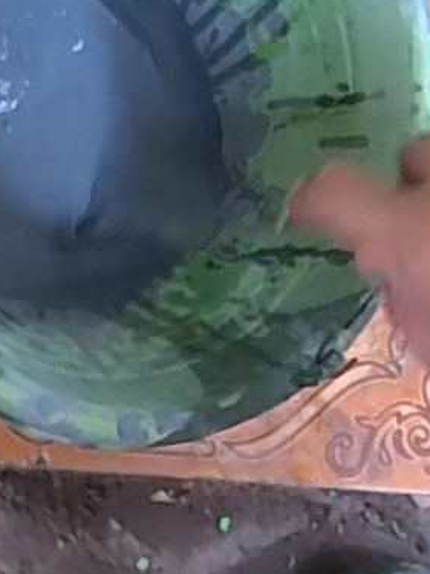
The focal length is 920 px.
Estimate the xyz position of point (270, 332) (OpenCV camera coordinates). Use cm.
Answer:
(2.2, 1.9, 38.3)

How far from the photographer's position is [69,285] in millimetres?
459

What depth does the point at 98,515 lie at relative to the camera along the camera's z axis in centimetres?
50.5

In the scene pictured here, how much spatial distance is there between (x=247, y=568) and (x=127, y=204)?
21.5 centimetres

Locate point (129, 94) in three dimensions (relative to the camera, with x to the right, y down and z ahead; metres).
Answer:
(-0.045, -0.100, 0.477)

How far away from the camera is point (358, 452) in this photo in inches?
20.23

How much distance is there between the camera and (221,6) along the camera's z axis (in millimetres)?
434

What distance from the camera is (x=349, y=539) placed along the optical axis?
1.755 ft

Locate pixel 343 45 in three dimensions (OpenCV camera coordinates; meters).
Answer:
(0.053, -0.102, 0.402)

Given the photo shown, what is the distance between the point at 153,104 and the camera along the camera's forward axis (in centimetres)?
47.8

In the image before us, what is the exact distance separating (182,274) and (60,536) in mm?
171

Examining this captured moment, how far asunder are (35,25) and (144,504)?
0.26 metres

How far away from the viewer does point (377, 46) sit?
390 millimetres

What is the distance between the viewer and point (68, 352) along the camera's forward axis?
1.200ft

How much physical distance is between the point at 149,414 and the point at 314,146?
0.16m

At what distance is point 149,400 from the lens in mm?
336
